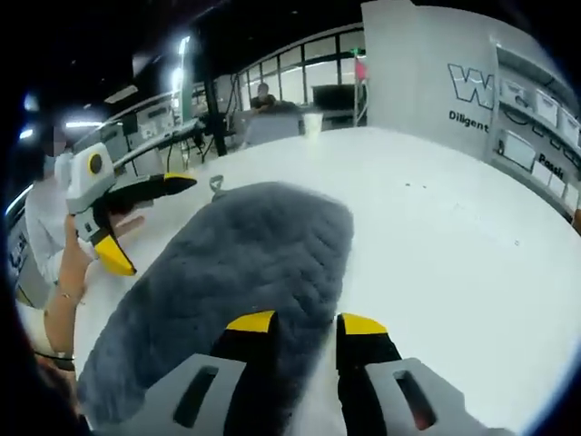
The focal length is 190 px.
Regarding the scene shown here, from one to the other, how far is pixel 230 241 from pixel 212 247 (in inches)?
0.62

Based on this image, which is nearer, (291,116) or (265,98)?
(291,116)

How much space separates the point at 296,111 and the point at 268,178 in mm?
2085

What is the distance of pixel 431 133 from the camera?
177.0 cm

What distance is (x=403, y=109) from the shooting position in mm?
1840

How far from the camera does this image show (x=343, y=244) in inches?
5.74

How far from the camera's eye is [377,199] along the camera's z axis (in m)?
0.262

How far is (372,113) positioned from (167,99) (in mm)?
5026

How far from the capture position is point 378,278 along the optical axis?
0.511 feet

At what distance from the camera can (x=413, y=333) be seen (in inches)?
4.29

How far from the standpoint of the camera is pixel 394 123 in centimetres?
202.1

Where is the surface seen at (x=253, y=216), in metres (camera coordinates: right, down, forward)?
(-0.040, -0.008, 0.160)

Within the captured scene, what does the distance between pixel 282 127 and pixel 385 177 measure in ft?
6.654

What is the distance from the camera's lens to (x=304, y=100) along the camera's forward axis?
12.384 feet

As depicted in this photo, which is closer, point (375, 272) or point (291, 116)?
point (375, 272)

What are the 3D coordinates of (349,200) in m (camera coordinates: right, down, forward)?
(0.068, -0.037, 0.263)

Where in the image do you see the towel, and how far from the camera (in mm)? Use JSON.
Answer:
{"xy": [236, 263], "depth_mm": 137}

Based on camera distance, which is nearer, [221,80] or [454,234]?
[454,234]
